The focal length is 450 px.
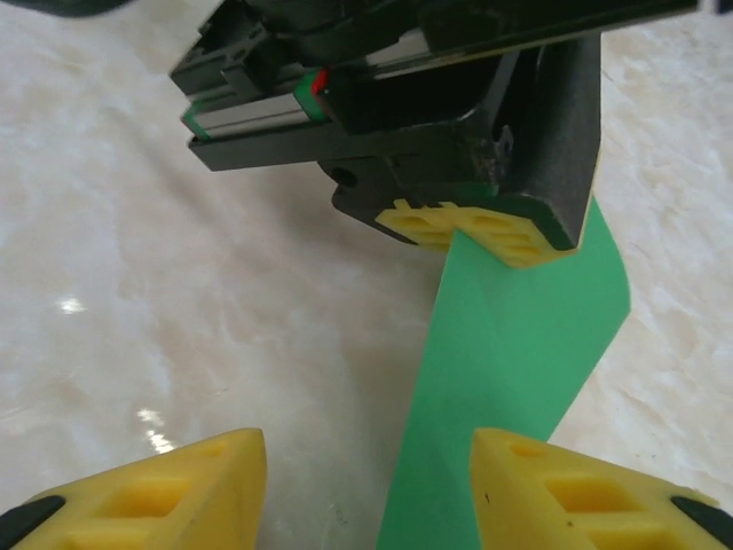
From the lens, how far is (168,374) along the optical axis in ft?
0.437

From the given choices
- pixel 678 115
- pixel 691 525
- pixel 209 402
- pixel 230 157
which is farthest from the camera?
pixel 678 115

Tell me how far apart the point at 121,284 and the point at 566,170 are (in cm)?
13.0

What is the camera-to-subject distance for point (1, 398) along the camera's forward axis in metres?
0.117

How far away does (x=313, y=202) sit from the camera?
0.179 metres

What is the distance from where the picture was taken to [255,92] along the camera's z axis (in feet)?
0.275

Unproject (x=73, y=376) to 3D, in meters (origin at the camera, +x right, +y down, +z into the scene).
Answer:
(-0.082, 0.027, 0.125)

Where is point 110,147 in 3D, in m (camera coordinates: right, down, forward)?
(-0.093, -0.048, 0.162)

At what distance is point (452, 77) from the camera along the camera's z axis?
2.94 inches

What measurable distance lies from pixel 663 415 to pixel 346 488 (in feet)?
0.462

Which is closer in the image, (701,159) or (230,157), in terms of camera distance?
(230,157)

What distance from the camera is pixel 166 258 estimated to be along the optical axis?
14.9 centimetres

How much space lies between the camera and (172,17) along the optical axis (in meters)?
0.203

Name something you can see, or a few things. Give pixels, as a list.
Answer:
- green strip (515, 345)

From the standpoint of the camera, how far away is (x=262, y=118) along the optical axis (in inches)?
3.49

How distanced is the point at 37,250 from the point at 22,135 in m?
0.047

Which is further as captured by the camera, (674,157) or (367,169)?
(674,157)

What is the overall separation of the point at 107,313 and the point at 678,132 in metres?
0.359
